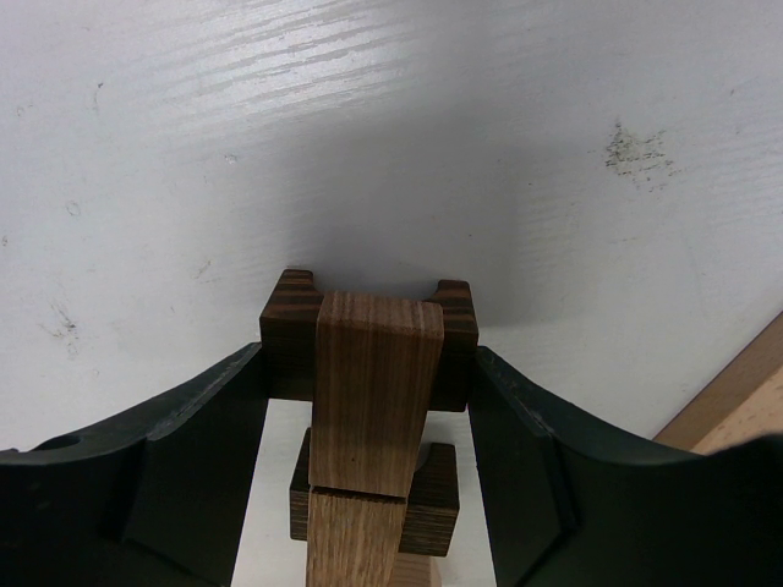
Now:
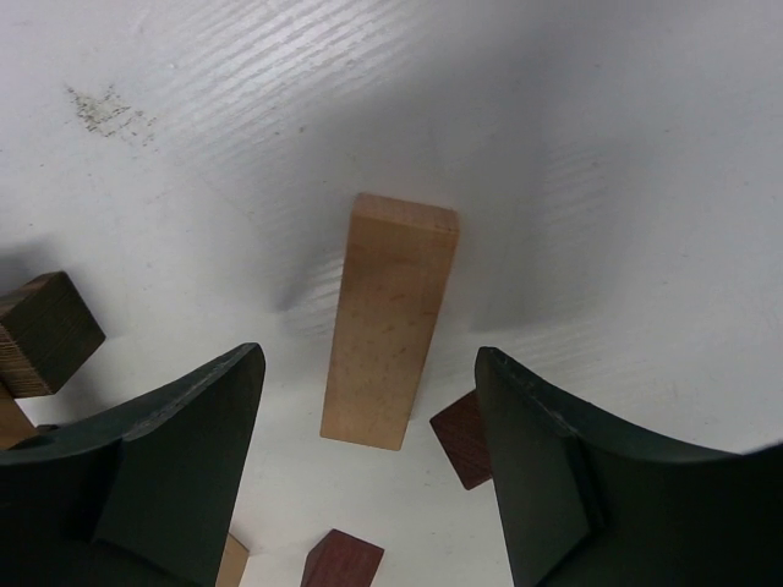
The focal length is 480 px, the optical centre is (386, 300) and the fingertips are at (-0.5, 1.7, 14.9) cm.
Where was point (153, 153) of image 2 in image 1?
[653, 200]
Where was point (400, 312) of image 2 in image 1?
out of view
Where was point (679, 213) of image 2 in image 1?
out of view
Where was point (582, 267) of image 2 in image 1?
out of view
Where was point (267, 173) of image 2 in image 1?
[746, 243]
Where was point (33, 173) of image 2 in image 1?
[517, 188]
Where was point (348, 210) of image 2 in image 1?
out of view
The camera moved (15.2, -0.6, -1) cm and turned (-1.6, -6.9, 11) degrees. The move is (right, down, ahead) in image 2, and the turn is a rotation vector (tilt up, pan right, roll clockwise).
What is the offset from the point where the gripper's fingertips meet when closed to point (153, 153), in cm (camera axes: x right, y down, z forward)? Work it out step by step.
Match in image 1: (653, 200)
Lens distortion: small
Without the rotation = (653, 200) rotated by (1.6, 6.9, -11) degrees = (708, 118)
Disparity in x = 708 - 153 = 555 px
Pixels from centre = 708 - 386 = 322 px
Depth = (focal length * move right - pixels from centre * move ahead) / disparity = (480 * 15.2 - 322 * (-1)) / 555 = (7296 - (-322)) / 555 = 7618 / 555 = 13.7 cm
Right of the camera = (x - centre x) * depth / focal length = (153 - 386) * 13.7 / 480 = -6.7 cm
Down from the camera = (y - centre y) * depth / focal length = (153 - 300) * 13.7 / 480 = -4.2 cm
From the fingertips = (right, down, depth) - fingertips = (-6.7, -4.2, 13.7) - (-0.5, 1.7, 14.9) = (-6.2, -5.9, -1.2) cm
Between the fingers? no
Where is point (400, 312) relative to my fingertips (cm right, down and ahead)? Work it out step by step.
Match in image 1: out of view, so can't triangulate
Estimated depth ~ 14.1 cm
Right of the camera = (x - centre x) * depth / focal length = (400 - 386) * 14.1 / 480 = 0.4 cm
Down from the camera = (y - centre y) * depth / focal length = (312 - 300) * 14.1 / 480 = 0.4 cm
From the fingertips = (right, down, depth) - fingertips = (0.4, 0.4, 14.1) - (-0.5, 1.7, 14.9) = (0.9, -1.3, -0.8) cm
Between the fingers? maybe
